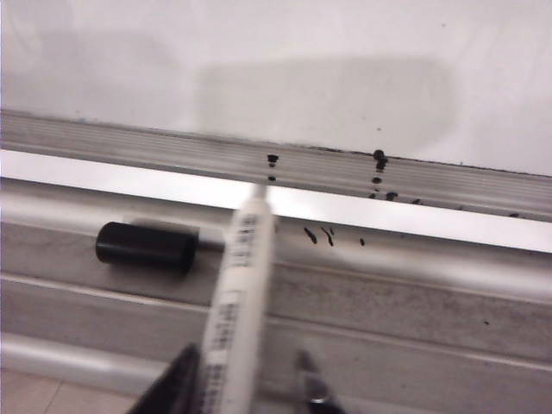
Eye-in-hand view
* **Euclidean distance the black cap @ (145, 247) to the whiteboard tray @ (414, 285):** 3.9 inches
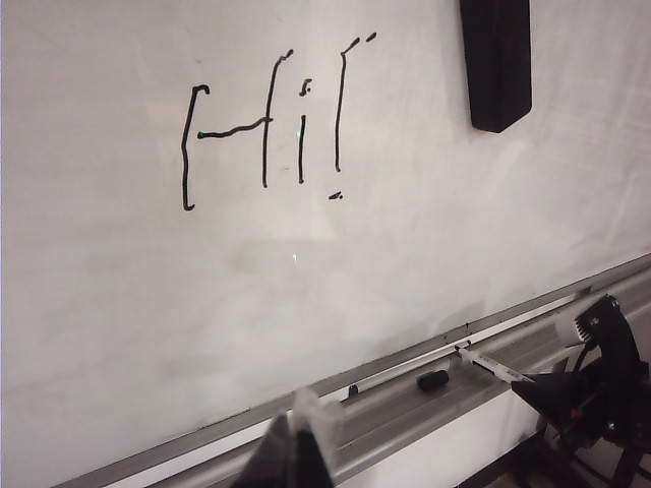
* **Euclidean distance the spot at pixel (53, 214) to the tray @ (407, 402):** 14.5 inches
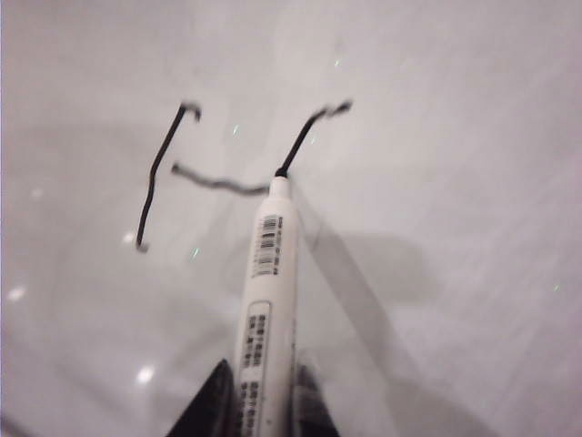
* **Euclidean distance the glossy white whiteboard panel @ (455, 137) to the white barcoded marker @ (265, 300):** 3.2 inches
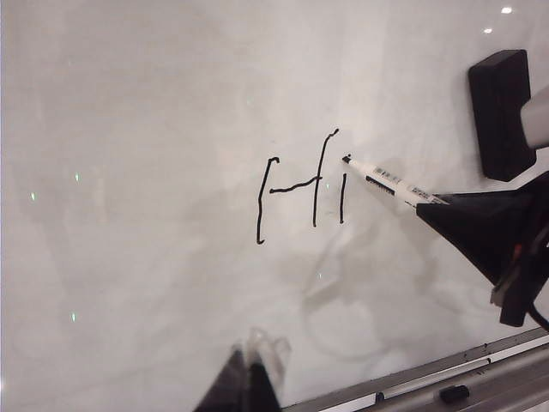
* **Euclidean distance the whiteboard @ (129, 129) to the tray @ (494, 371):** 21.3 inches
